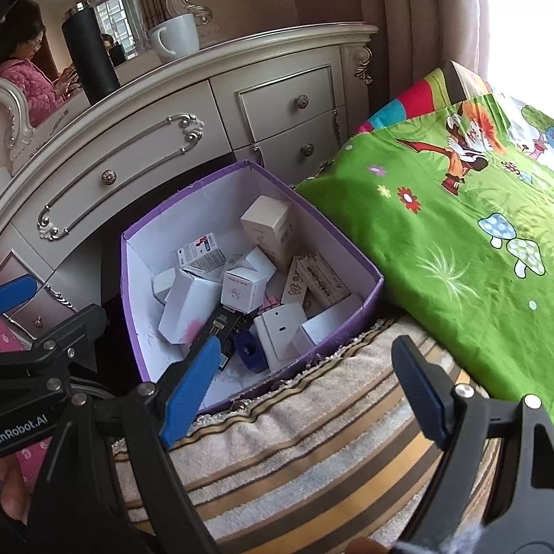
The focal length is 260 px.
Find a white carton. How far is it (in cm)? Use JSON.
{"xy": [188, 307], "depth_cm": 28.5}
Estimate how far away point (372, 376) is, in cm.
15.1
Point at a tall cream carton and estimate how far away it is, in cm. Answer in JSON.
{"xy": [271, 228], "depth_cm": 31.0}
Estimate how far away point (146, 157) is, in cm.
36.2
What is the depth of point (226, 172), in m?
0.385
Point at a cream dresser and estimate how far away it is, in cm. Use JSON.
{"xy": [132, 141], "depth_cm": 32.6}
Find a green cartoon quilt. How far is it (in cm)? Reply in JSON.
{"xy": [494, 239], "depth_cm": 23.7}
